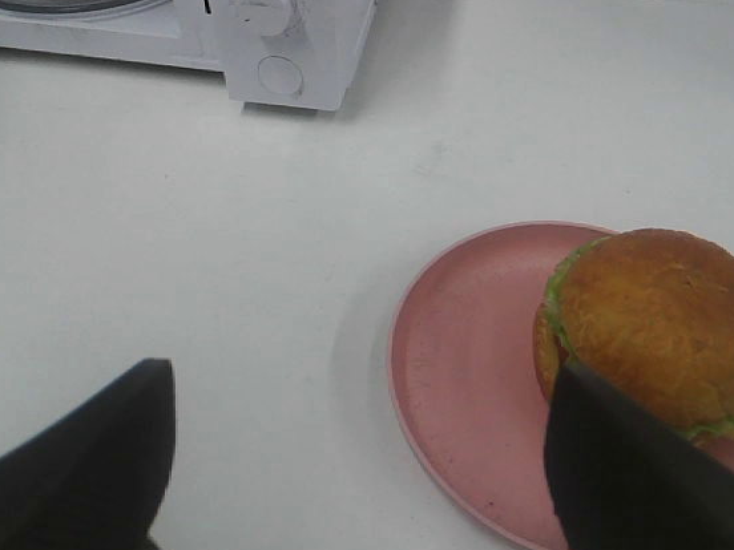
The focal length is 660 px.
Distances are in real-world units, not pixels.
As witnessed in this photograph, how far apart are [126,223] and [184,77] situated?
167mm

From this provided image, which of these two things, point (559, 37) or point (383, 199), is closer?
point (383, 199)

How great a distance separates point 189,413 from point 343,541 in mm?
111

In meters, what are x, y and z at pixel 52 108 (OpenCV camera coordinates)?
(-0.258, -0.137, 0.544)

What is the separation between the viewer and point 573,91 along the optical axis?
1.785 ft

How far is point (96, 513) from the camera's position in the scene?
0.088 meters

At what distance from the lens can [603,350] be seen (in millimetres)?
290

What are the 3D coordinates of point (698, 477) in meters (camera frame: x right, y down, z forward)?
(0.040, 0.025, 0.083)

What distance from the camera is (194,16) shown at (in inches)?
18.17

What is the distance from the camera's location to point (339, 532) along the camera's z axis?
0.339 meters

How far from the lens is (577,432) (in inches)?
4.63

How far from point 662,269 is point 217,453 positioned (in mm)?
242

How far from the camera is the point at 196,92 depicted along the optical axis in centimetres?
55.2

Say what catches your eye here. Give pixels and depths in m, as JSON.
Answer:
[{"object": "round pink plate", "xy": [459, 354], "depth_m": 0.390}, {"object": "burger", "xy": [668, 323], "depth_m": 0.281}]

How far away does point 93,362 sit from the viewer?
1.306 feet

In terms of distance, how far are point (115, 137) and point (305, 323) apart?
0.237 metres

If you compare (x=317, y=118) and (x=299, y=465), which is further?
(x=317, y=118)

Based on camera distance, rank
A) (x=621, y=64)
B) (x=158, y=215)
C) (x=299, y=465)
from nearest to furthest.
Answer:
(x=299, y=465) < (x=158, y=215) < (x=621, y=64)
